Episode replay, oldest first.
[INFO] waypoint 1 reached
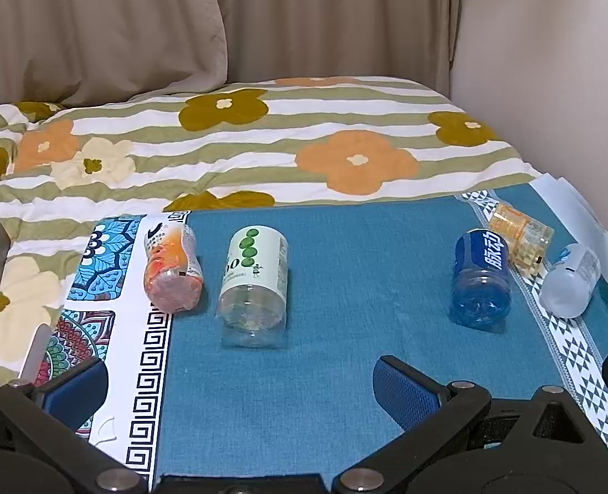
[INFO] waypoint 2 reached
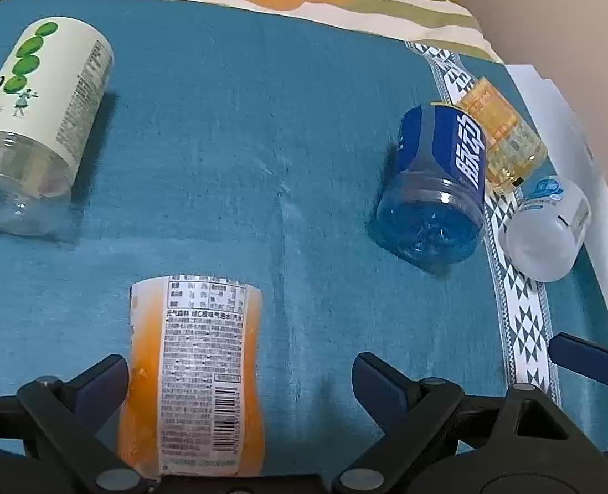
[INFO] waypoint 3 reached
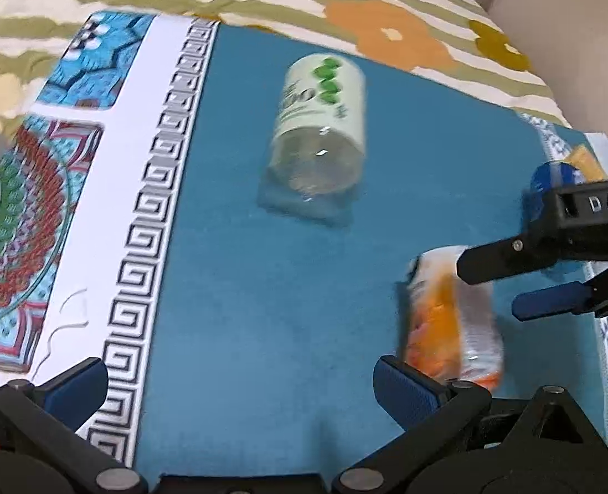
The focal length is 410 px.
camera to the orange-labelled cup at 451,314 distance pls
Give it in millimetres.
I'd say 220 millimetres.
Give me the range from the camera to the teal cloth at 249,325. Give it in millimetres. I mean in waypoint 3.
Roughly 234 millimetres.
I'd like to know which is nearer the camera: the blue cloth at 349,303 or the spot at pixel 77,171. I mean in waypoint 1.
The blue cloth at 349,303 is nearer.
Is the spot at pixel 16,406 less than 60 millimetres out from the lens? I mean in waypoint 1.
No.
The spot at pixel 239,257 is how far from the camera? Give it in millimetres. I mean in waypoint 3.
252 millimetres or so.
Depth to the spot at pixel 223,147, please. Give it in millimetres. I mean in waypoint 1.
Approximately 1028 millimetres.
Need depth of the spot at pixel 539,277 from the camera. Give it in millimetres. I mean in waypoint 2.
288 millimetres from the camera.
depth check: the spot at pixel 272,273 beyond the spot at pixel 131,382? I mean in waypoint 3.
Yes.
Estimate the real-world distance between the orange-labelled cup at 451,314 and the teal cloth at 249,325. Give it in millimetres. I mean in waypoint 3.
The distance is about 116 millimetres.
